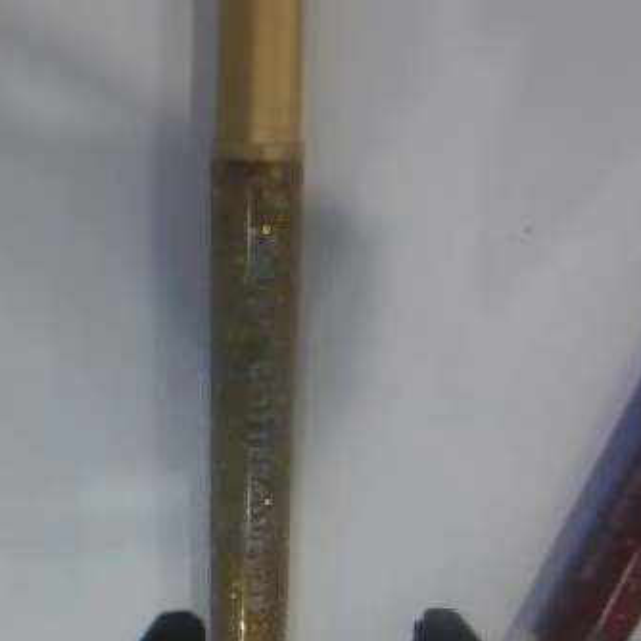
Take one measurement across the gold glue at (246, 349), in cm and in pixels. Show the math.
Actual size: about 1.4 cm
Opposite edges: (211, 349), (295, 349)
Apparent size = 295 - 211 = 84 px
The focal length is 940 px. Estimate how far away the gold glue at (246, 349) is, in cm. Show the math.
Depth = focal length * actual size / apparent size = 940 * 1.4 / 84 = 15.7 cm
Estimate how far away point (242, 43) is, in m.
0.134
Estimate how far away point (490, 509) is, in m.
0.176
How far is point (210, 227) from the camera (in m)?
0.147
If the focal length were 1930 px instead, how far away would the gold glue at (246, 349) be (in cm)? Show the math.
Depth = focal length * actual size / apparent size = 1930 * 1.4 / 84 = 32.2 cm
